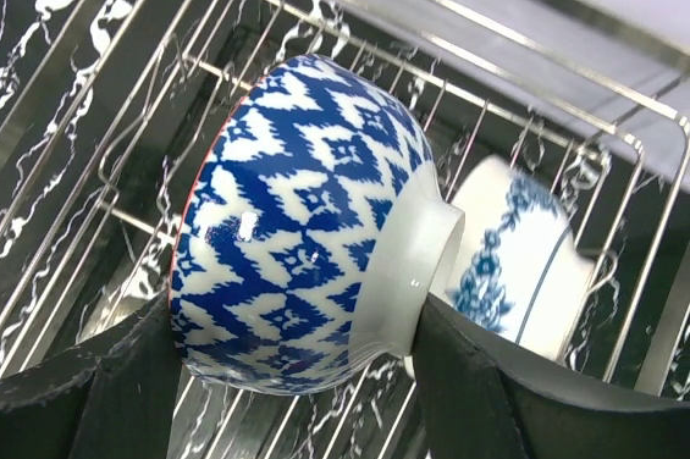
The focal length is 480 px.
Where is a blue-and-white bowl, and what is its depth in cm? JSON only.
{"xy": [319, 232], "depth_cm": 11.2}
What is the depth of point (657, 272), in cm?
32.7
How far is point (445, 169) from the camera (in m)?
0.330
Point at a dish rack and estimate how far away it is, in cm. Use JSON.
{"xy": [403, 68], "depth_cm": 33.7}
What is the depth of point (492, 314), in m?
0.194
